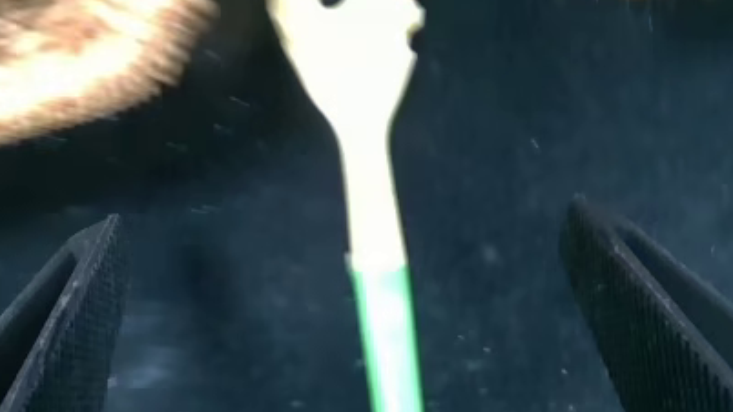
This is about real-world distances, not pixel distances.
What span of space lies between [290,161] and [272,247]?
0.03 m

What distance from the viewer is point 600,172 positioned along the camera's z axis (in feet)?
0.64

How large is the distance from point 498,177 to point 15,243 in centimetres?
13.9

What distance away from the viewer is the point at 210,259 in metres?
0.16

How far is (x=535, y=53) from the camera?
0.597 feet

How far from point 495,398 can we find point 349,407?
50 mm

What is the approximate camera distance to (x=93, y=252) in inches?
3.95

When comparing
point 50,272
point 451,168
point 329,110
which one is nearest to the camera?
point 50,272

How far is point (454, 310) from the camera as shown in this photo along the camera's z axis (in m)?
0.19

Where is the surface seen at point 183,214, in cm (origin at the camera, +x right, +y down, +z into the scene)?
(-5.1, 0.2, 15.8)

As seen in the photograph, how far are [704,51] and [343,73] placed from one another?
0.12m

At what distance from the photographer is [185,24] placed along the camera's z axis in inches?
5.82

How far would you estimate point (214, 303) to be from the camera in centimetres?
16.4

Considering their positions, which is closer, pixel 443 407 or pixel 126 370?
pixel 126 370

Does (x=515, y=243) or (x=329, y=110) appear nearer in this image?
(x=329, y=110)

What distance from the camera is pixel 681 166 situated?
20.2 centimetres

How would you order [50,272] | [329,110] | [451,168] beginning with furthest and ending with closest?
[451,168] > [329,110] > [50,272]

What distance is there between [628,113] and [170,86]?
0.452 feet

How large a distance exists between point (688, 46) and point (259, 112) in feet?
0.44

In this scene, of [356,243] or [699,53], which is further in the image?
[699,53]

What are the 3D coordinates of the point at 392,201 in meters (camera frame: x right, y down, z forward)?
(0.007, -0.001, 0.166)

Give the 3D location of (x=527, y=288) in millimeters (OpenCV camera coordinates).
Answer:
(51, 27, 193)

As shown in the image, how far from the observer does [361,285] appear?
0.17m
